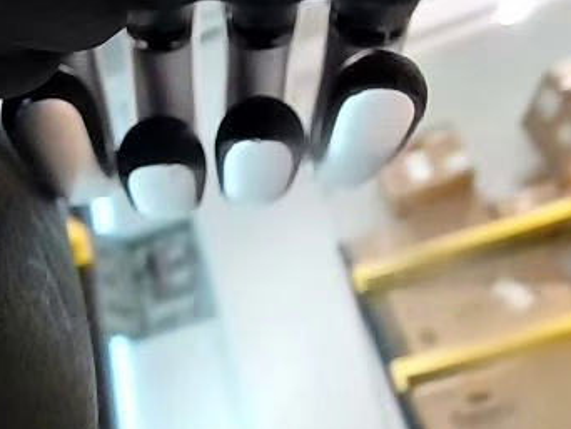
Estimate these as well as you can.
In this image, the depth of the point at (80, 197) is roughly 9.9 centimetres.
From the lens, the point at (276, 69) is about 10.9 centimetres away.
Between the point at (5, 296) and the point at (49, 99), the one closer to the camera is the point at (5, 296).
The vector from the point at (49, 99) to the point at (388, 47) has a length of 6.7 centimetres.
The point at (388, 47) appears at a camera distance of 10.6 centimetres.
